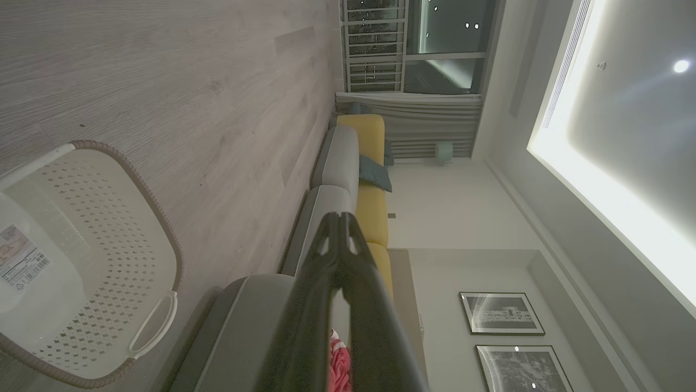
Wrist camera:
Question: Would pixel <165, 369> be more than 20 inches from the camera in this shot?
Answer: yep

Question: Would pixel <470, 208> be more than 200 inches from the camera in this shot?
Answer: nope

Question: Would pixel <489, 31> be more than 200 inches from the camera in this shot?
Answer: nope

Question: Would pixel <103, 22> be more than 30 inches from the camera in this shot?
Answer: nope

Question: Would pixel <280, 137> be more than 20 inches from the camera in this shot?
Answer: yep

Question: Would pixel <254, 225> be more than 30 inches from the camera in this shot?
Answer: yep

